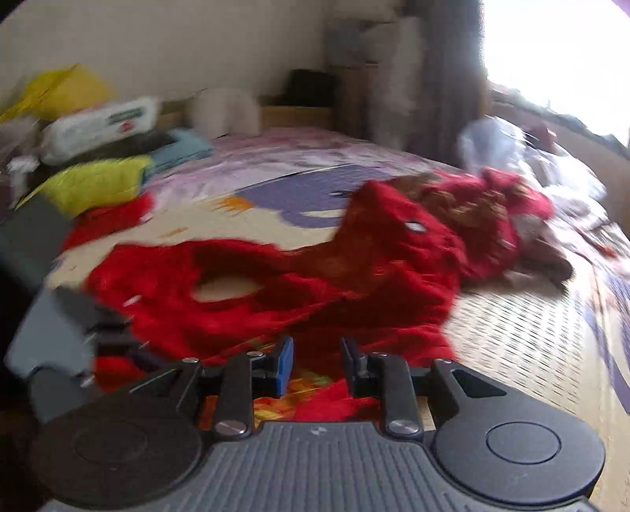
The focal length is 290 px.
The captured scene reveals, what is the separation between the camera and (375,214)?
37.5cm

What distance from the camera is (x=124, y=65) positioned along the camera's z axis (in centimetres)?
89.1

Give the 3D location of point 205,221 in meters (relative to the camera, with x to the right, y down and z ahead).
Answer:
(-0.210, -0.094, 0.519)

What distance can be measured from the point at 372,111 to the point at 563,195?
45.80 inches

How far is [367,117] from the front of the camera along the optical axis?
5.291 feet

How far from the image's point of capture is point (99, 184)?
0.413 metres

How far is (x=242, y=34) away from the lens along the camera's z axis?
1212mm

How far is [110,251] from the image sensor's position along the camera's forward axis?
14.82 inches

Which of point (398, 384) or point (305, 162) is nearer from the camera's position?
point (398, 384)

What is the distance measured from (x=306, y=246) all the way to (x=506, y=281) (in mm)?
331

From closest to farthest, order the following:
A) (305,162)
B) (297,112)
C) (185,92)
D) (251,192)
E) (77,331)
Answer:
1. (77,331)
2. (251,192)
3. (305,162)
4. (185,92)
5. (297,112)

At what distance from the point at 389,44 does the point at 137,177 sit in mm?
1697

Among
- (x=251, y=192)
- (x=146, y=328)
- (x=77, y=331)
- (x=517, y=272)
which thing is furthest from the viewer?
(x=251, y=192)

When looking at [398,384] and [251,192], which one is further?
[251,192]

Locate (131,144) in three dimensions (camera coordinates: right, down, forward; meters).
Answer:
(-0.621, -0.423, 0.768)

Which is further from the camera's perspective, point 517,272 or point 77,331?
point 517,272

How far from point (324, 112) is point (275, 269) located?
1660 mm

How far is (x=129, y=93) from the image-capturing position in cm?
97.9

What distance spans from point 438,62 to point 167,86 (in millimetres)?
1510

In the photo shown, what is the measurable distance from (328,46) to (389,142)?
86.1 cm

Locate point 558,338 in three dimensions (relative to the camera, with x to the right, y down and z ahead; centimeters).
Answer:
(32.8, 9.1, 29.3)

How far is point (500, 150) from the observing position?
0.955 m

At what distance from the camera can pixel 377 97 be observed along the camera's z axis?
1.490 metres
